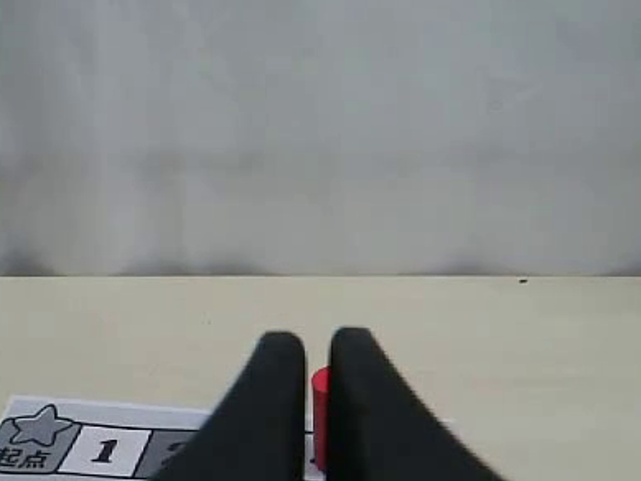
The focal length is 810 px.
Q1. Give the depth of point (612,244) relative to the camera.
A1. About 72.0 centimeters.

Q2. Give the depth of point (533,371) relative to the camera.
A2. About 58.3 centimeters.

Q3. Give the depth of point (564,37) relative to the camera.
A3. About 64.8 centimeters.

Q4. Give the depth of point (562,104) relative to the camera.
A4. About 67.1 centimeters.

